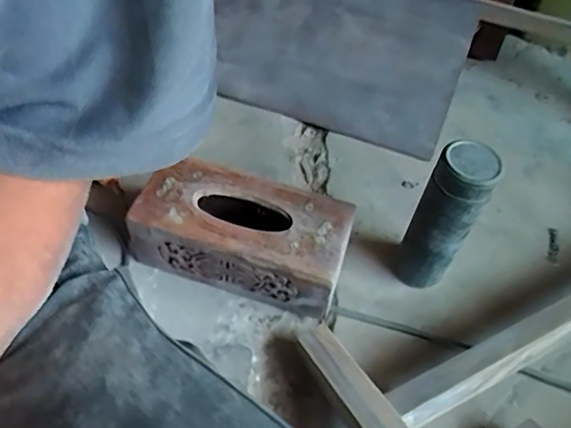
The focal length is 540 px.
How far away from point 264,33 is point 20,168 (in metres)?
0.782

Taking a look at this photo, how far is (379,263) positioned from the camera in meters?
0.758

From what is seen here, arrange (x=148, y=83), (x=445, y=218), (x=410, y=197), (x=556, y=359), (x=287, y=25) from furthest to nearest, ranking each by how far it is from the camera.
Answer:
(x=287, y=25) → (x=410, y=197) → (x=556, y=359) → (x=445, y=218) → (x=148, y=83)

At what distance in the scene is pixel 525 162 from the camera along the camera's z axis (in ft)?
3.039

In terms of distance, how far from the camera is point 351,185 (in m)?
0.850

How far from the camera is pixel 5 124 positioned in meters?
0.238

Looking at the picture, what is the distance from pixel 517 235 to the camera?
83.1 centimetres

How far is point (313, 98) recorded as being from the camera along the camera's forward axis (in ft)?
2.976

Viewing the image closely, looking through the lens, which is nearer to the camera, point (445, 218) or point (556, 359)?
point (445, 218)

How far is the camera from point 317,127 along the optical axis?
0.919 meters

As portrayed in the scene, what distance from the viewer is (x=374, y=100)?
0.907 meters

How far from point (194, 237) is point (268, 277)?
3.96 inches

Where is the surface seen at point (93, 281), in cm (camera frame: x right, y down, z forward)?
(-10.4, 3.7, 29.2)

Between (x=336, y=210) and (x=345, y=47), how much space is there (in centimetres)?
35.3

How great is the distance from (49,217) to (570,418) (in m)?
0.636

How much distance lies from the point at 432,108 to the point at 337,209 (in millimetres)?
346

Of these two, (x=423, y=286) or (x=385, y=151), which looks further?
(x=385, y=151)

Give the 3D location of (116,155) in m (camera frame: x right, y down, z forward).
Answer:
(-0.076, -0.026, 0.242)

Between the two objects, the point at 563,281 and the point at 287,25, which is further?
the point at 287,25

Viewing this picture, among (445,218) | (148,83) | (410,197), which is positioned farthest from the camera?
(410,197)

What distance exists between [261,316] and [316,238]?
0.424 feet

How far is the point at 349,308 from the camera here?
0.705m

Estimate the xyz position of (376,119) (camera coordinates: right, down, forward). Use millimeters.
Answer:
(153, -159, 904)
